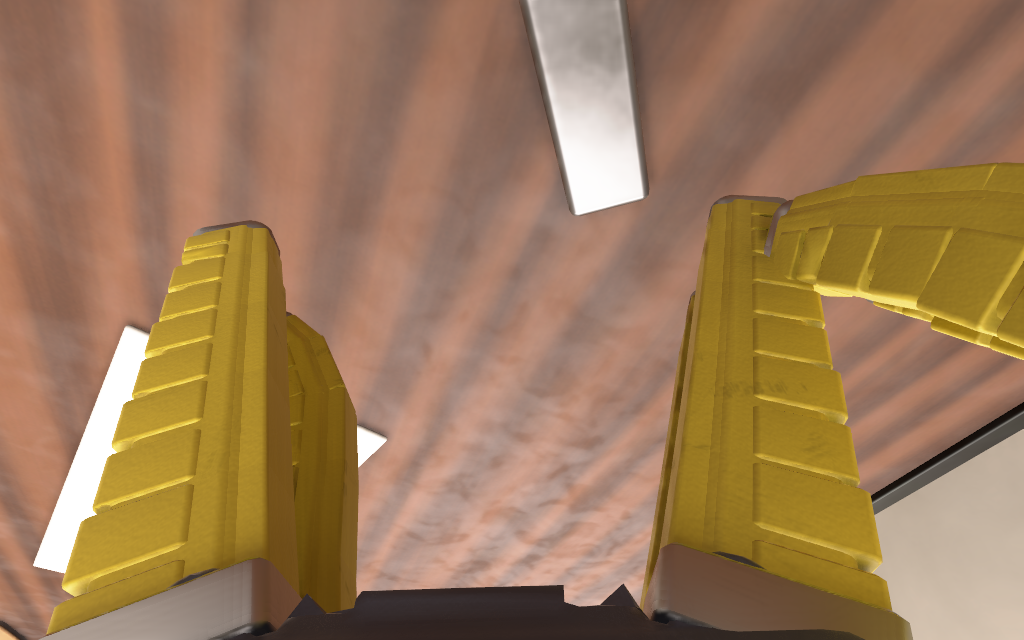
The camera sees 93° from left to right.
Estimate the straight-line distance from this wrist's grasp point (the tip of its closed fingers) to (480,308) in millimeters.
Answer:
110

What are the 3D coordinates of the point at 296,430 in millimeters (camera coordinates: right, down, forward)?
(-50, 26, 113)

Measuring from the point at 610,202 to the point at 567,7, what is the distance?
2.93 inches

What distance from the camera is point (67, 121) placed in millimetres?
194

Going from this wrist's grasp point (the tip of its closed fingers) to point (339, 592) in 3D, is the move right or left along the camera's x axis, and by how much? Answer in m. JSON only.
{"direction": "left", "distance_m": 0.025}

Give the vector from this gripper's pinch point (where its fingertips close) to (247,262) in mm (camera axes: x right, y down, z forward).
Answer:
(-58, 0, -30)

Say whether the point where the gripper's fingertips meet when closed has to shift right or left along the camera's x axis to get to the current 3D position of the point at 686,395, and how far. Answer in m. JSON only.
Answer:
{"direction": "right", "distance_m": 0.035}

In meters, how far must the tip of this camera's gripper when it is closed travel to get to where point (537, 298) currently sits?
0.106

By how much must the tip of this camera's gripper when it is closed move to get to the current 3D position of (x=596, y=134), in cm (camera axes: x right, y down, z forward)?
(3.8, -5.8, 4.2)

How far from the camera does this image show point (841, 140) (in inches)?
7.77

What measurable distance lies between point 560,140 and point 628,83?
31 millimetres

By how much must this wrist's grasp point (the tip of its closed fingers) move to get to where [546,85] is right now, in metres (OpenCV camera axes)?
(0.018, -0.072, 0.031)

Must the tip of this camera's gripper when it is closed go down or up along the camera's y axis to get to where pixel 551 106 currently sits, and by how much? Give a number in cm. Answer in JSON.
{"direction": "up", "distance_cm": 6.6}

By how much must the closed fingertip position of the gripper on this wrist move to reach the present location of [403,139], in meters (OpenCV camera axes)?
(-0.039, -0.060, 0.052)

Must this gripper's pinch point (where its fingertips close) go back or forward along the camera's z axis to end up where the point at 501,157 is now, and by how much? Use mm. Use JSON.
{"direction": "forward", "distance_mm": 57}

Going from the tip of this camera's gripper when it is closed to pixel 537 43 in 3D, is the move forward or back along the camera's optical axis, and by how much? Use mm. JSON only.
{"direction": "forward", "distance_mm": 23}

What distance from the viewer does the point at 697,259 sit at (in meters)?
0.235

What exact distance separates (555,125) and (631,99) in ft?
0.096

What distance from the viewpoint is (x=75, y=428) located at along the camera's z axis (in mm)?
323

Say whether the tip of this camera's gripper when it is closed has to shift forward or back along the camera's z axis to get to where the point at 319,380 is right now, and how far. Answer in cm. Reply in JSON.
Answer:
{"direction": "back", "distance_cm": 2.0}
